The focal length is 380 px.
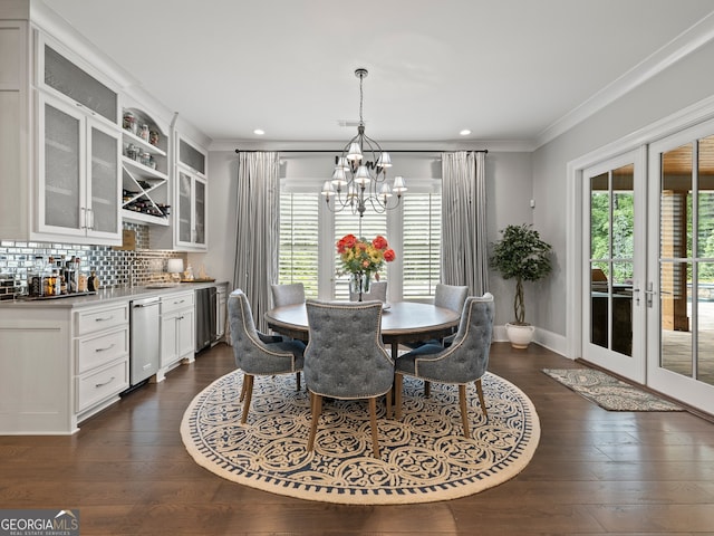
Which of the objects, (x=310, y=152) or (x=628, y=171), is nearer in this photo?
(x=628, y=171)

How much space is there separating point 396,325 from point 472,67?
7.76ft

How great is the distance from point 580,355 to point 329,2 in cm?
445

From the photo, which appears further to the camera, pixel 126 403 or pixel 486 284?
pixel 486 284

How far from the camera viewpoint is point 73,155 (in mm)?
2943

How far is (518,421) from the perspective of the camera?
9.24ft

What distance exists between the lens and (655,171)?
11.3 ft

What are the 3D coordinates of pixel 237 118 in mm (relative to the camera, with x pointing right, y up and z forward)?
(-1440, 1788, 4602)

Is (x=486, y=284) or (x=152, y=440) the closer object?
(x=152, y=440)

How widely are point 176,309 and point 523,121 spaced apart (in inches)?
181

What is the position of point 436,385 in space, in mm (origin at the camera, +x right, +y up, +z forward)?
(756, -1115, 3633)

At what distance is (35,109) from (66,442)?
88.0 inches

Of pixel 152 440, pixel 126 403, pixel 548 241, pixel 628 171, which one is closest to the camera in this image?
pixel 152 440

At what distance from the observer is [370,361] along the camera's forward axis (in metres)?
2.27

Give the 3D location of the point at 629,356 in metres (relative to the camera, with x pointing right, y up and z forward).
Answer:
(2.68, -0.87, 3.77)

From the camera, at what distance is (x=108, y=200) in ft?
11.1

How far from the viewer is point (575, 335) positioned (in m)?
4.56

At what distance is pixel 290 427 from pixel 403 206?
144 inches

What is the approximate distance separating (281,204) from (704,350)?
4809 mm

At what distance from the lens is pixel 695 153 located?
305 centimetres

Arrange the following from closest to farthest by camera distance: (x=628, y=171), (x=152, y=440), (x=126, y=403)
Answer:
1. (x=152, y=440)
2. (x=126, y=403)
3. (x=628, y=171)

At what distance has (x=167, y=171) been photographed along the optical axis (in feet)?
14.7

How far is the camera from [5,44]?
258 centimetres
